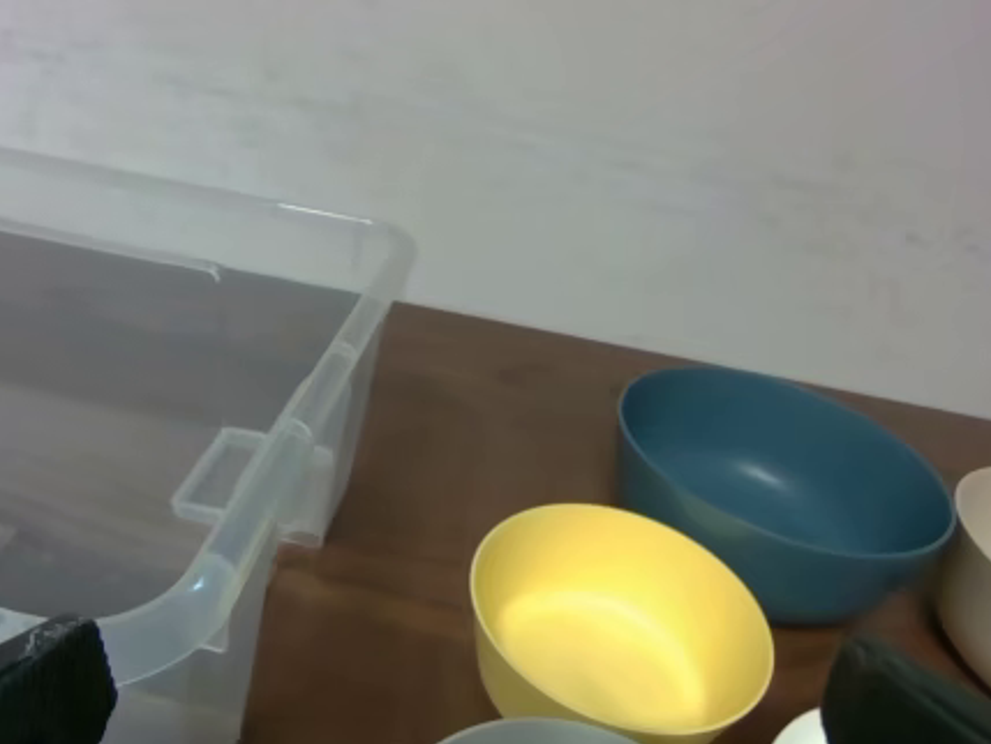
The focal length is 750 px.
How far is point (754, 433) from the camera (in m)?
0.448
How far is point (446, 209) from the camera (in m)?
0.561
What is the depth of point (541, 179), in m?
0.542
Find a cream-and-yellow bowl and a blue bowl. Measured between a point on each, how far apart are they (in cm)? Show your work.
Cream-and-yellow bowl: at (624, 631), depth ≈ 33.9 cm
Blue bowl: at (756, 465), depth ≈ 45.0 cm
Offset across the image ≈ 12.4 cm
Depth offset = 45.0 − 33.9 = 11.1 cm
Total distance = √(offset across the image² + depth offset²) = √(12.4² + 11.1²) = 16.6 cm
